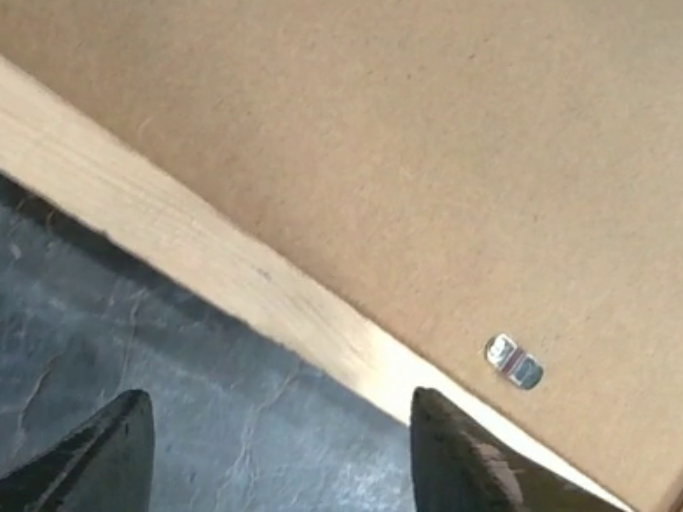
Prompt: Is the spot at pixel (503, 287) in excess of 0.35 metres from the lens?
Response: No.

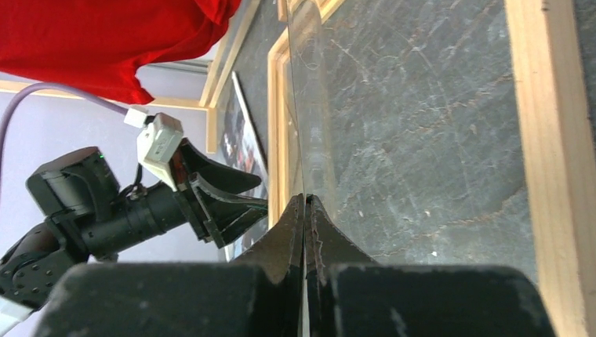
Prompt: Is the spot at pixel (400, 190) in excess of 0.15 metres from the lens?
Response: Yes.

